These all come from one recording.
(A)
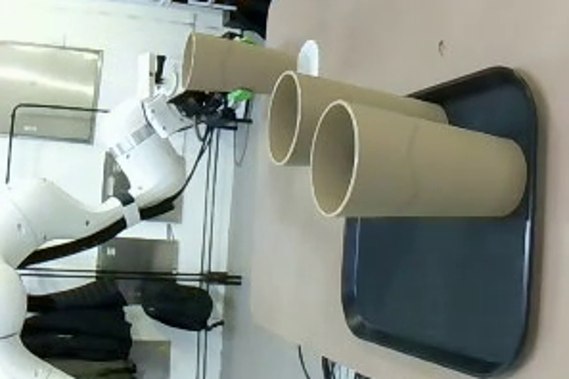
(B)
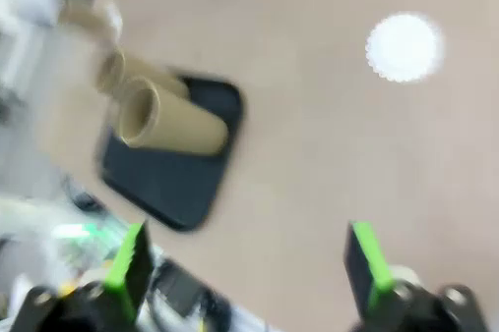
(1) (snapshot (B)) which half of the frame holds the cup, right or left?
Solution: left
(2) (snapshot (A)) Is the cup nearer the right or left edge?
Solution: right
